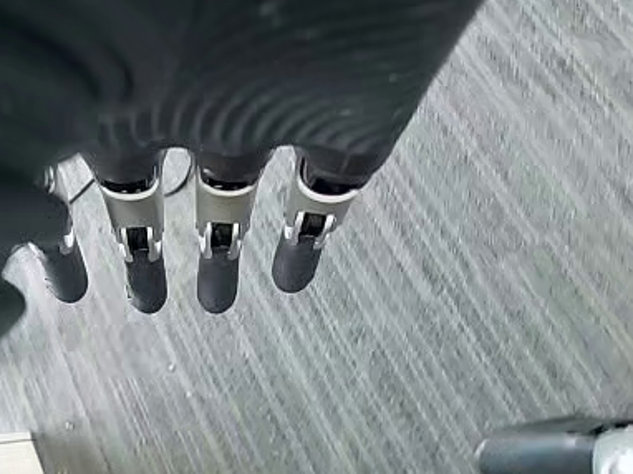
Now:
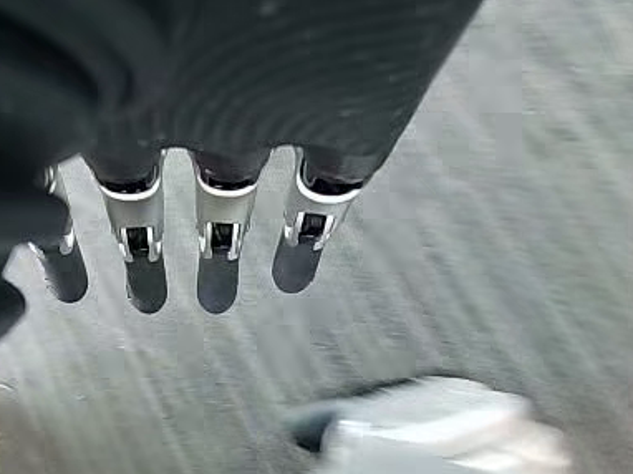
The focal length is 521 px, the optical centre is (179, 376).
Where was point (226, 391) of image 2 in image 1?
[288, 442]
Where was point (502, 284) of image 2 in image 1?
[581, 349]
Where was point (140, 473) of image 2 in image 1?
out of view
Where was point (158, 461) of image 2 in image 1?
out of view
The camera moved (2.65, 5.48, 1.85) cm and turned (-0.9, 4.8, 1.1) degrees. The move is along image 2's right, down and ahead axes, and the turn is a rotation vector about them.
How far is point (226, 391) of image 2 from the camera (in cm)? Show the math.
Match in image 1: (288, 442)
Lens distortion: small
With the camera's turn undone = (288, 442) rotated by (0.9, -4.8, -1.1) degrees = (244, 431)
Disparity in y = 431 − 391 = 40 px
Pixels from centre = 431 − 376 = 55 px
Depth = (focal length × move down − pixels from centre × move ahead) / disparity = (521 × 5.48 − 55 × 1.85) / 40 = (2855.08 − 101.75) / 40 = 2753.33 / 40 = 68.8 cm
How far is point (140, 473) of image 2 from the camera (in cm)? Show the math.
Match in image 1: out of view, so can't triangulate
Estimated depth ≈ 75.0 cm
